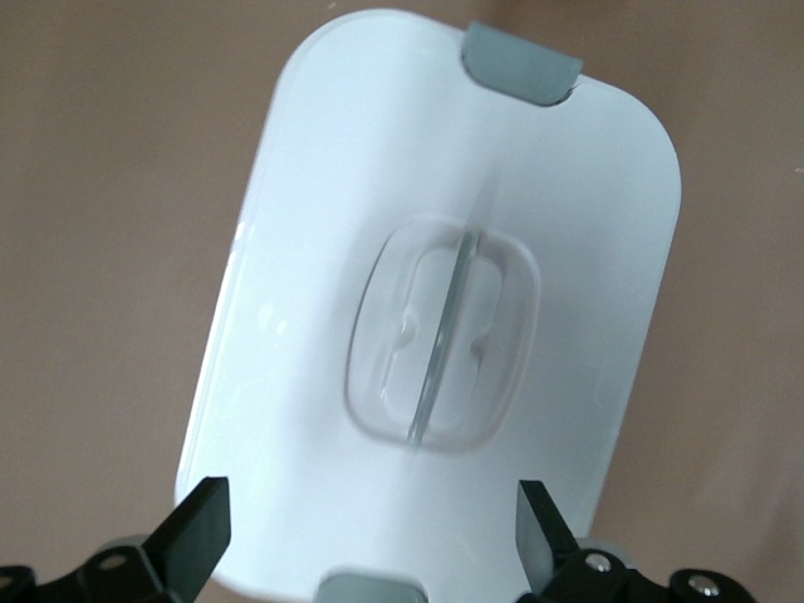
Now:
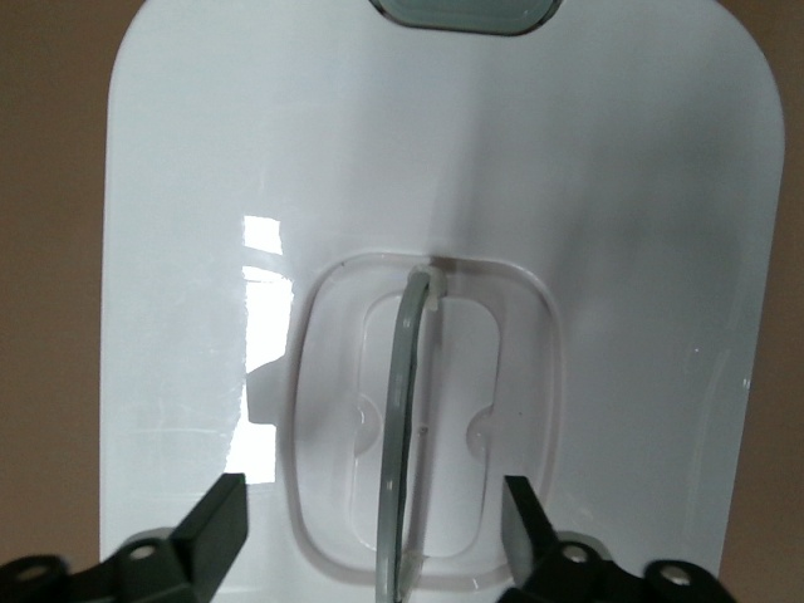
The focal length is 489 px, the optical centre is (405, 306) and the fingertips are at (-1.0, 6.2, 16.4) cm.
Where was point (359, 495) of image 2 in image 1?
[392, 380]
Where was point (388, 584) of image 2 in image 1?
[416, 434]
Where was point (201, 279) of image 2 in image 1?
[319, 215]
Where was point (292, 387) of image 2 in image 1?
[361, 294]
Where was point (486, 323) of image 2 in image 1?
[495, 278]
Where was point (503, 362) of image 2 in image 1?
[501, 305]
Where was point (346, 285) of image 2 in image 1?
[410, 236]
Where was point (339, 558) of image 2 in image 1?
[367, 420]
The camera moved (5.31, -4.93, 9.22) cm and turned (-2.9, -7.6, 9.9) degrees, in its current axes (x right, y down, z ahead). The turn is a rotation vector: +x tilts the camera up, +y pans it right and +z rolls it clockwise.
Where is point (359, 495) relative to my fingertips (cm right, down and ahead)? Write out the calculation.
Same point in image 1: (392, 380)
Lens distortion: small
Without the rotation = (392, 380) rotated by (2.9, 7.6, -9.9) degrees = (467, 351)
Parallax in y = 351 - 495 = -144 px
Pixels from centre = 351 - 306 = 45 px
Depth = (focal length × move down - pixels from centre × move ahead) / parallax = (489 × (-4.93) - 45 × 9.22) / (-144) = (-2410.77 - 414.9) / (-144) = -2825.67 / (-144) = 19.6 cm
Right of the camera = (x - centre x) × depth / focal length = (359 - 405) × 19.6 / 489 = -1.8 cm
Down from the camera = (y - centre y) × depth / focal length = (495 - 306) × 19.6 / 489 = 7.6 cm
From the fingertips = (right, down, depth) - fingertips = (-1.8, 7.6, 19.6) - (-1.0, 6.2, 16.4) = (-0.8, 1.4, 3.2) cm
Between the fingers? no
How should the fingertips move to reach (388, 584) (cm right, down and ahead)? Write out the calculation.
Same point in image 1: (416, 434)
Lens distortion: small
Without the rotation = (416, 434) rotated by (2.9, 7.6, -9.9) degrees = (501, 400)
Parallax in y = 400 - 584 = -184 px
Pixels from centre = 400 - 306 = 94 px
Depth = (focal length × move down - pixels from centre × move ahead) / parallax = (489 × (-4.93) - 94 × 9.22) / (-184) = (-2410.77 - 866.68) / (-184) = -3277.45 / (-184) = 17.8 cm
Right of the camera = (x - centre x) × depth / focal length = (388 - 405) × 17.8 / 489 = -0.6 cm
Down from the camera = (y - centre y) × depth / focal length = (584 - 306) × 17.8 / 489 = 10.1 cm
From the fingertips = (right, down, depth) - fingertips = (-0.6, 10.1, 17.8) - (-1.0, 6.2, 16.4) = (0.4, 3.9, 1.4) cm
Between the fingers? no
